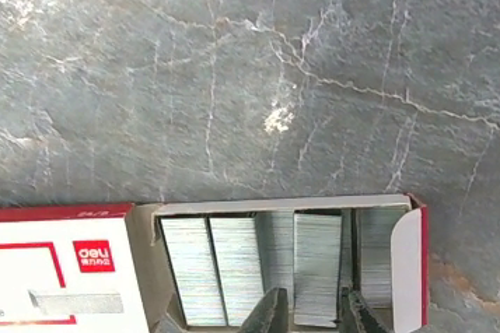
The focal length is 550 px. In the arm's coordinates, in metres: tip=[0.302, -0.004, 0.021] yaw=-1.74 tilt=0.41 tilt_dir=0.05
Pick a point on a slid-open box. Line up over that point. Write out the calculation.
Slid-open box: pixel (74, 270)
Spot straight below the gripper: (314, 285)
Gap right in the image ≈ -0.065 m
Gap up in the image ≈ 0.007 m
Image right, in the arm's axes = (cos(yaw), sin(yaw)) = (cos(-1.74), sin(-1.74)) = (-0.168, -0.986)
Image up, in the arm's axes = (-sin(yaw), cos(yaw)) = (0.986, -0.168)
Move = gap right × image right + gap up × image up = -0.065 × (-0.168, -0.986) + 0.007 × (0.986, -0.168) = (0.018, 0.063) m
Goal = tip + move = (0.302, -0.004) + (0.018, 0.063) = (0.320, 0.059) m
Distance to move = √(0.018² + 0.063²) = 0.066 m
Already lined up (within 0.02 m)? 0.066 ≥ 0.02, so no
